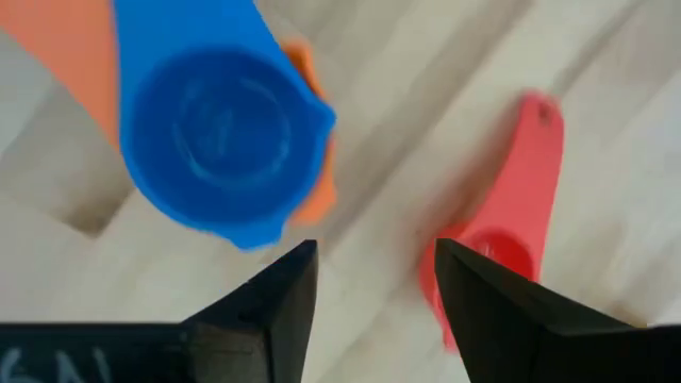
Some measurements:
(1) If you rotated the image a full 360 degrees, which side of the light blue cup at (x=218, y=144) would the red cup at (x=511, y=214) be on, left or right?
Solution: right
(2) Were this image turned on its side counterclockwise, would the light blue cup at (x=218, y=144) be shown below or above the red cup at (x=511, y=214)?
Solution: below
